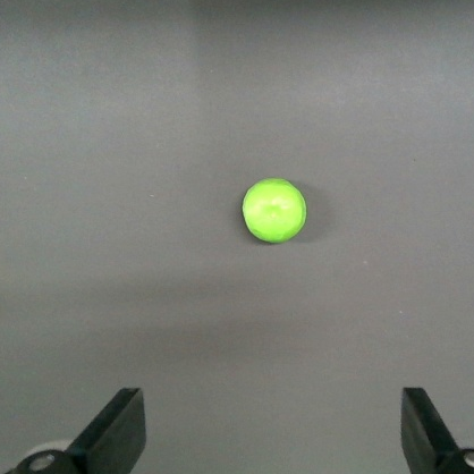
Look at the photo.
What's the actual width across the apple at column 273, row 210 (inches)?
3.0 inches

